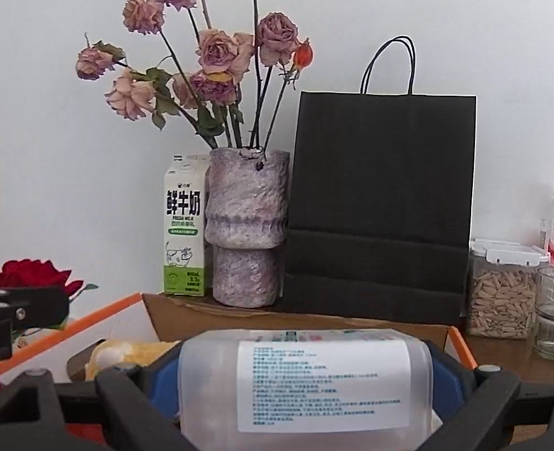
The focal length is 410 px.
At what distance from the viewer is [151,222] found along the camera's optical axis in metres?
0.81

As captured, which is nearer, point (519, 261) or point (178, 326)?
point (178, 326)

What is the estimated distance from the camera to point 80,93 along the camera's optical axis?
0.86 m

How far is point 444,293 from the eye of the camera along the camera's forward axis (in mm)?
514

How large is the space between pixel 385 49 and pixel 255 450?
2.105ft

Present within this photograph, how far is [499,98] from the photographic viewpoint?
0.56 meters

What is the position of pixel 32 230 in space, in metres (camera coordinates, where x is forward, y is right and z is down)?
(0.963, -0.651, 0.006)

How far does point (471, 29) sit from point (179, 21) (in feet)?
1.80

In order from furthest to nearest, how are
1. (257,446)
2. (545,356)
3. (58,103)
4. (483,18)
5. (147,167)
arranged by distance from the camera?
(58,103), (147,167), (483,18), (545,356), (257,446)

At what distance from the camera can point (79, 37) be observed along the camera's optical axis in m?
0.86

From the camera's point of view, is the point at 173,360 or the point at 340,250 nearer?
the point at 173,360

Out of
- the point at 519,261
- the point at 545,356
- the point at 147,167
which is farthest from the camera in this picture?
the point at 147,167

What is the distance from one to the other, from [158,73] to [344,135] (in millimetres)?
300

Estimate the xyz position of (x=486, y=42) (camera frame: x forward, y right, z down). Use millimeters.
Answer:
(561, 331, -303)

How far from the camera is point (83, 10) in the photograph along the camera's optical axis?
0.85 m

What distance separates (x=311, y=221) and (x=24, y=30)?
3.395 feet

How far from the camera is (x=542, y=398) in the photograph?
2.92 inches

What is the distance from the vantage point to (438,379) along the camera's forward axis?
0.351 feet

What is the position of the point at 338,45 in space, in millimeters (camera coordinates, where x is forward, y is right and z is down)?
(648, 99, -305)

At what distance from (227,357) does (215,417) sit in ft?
0.06

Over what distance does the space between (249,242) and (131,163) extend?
0.37 m

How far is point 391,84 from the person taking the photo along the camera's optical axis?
614 mm

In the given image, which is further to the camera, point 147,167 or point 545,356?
point 147,167
